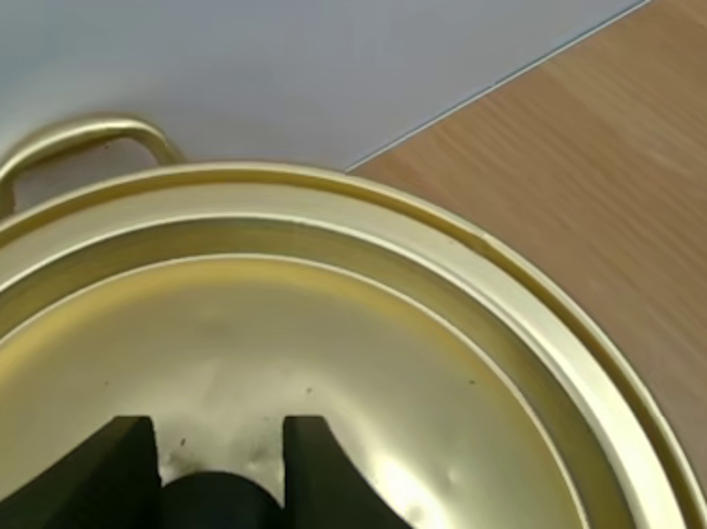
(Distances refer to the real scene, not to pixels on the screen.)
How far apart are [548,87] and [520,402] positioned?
0.687 ft

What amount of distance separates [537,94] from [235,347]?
0.714ft

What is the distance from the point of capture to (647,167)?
301 mm

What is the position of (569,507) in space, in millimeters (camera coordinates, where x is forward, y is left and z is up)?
(142, -41, -46)

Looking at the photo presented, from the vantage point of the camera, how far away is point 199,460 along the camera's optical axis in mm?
141

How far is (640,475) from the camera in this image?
140 mm

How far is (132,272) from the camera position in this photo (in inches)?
5.92

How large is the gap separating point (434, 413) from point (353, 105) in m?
0.140

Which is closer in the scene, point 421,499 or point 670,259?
point 421,499

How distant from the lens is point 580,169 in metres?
0.299

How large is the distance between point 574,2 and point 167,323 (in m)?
0.237

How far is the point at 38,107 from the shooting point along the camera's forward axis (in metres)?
0.167

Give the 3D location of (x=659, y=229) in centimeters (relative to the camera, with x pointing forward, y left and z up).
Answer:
(28.5, -11.5, 1.3)

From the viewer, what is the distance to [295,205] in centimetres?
15.0

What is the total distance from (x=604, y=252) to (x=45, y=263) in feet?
0.676

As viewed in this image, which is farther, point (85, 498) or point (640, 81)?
point (640, 81)

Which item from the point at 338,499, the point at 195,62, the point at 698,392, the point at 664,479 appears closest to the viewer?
the point at 338,499

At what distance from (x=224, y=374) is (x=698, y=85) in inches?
10.65

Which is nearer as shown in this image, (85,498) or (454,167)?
(85,498)

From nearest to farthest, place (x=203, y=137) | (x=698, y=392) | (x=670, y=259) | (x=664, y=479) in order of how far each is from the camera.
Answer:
(x=664, y=479), (x=203, y=137), (x=698, y=392), (x=670, y=259)

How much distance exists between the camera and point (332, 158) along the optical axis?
0.906 feet

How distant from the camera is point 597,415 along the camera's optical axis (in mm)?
141

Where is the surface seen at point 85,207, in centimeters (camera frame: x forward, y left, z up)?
(14.8, 5.6, 1.2)
